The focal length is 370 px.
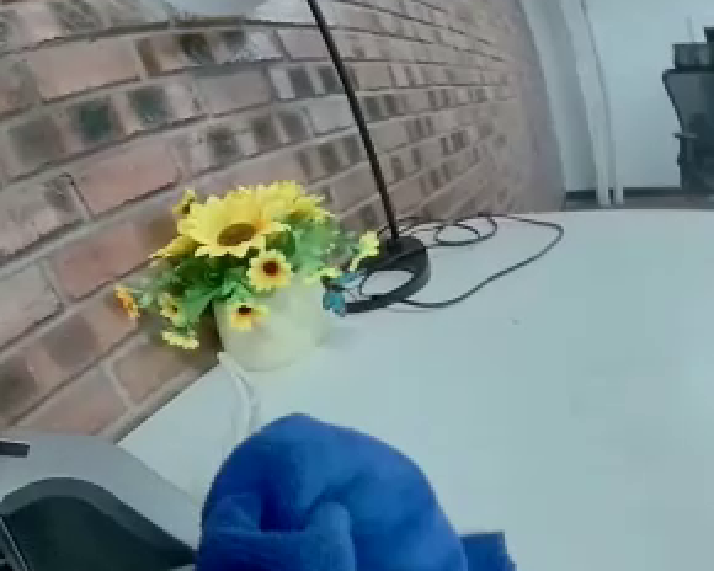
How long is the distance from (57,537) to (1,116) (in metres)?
0.348

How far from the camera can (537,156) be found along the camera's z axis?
2210mm

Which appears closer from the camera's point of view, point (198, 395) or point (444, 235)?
point (198, 395)

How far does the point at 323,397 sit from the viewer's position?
0.931 ft

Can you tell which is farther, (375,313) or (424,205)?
(424,205)

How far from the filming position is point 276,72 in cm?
50.8

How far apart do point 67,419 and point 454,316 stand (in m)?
0.375

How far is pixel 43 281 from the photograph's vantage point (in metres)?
0.251

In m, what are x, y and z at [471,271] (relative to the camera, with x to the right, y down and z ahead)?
(0.134, -0.018, 0.448)

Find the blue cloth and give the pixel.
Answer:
(306, 508)

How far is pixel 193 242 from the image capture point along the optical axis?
0.976 feet

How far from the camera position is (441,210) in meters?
0.945

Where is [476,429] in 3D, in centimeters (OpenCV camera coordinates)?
(7.6, 8.4, 21.7)

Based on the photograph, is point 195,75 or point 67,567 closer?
point 67,567

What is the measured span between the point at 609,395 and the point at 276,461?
223 mm

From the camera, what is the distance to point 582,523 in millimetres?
143

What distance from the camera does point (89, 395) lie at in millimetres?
273

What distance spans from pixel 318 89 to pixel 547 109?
3005mm
